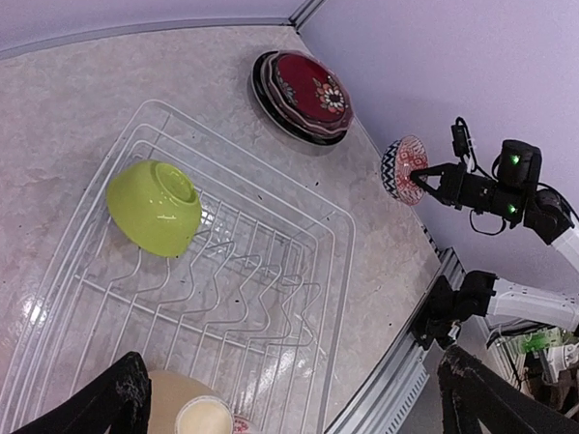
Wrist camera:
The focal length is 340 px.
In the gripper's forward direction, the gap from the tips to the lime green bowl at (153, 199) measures 21.2cm.
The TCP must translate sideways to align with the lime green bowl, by 12.7cm to the left.
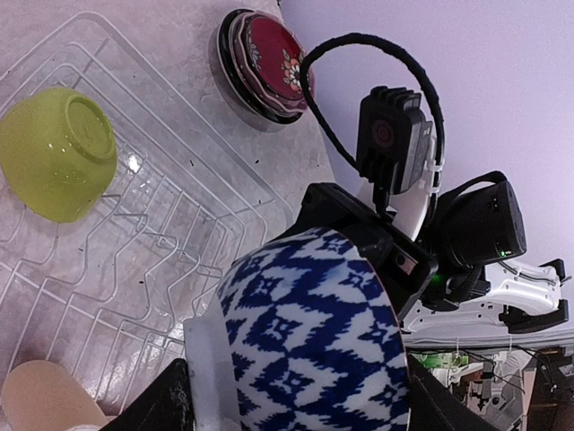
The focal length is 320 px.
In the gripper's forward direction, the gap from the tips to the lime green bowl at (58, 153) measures 10.7cm.
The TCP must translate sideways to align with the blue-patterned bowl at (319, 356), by 0.6cm to the right.
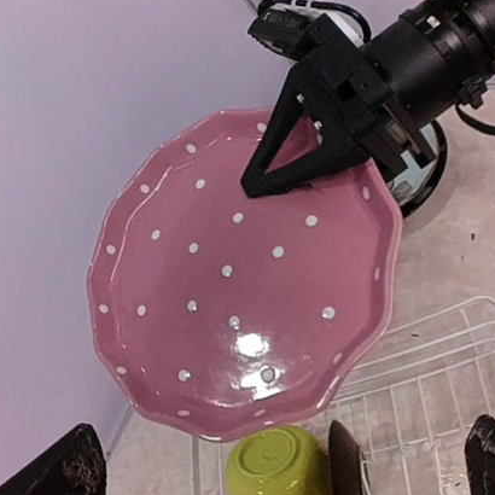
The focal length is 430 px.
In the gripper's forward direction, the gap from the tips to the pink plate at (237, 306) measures 12.3cm.
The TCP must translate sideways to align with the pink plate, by 2.2cm to the left.
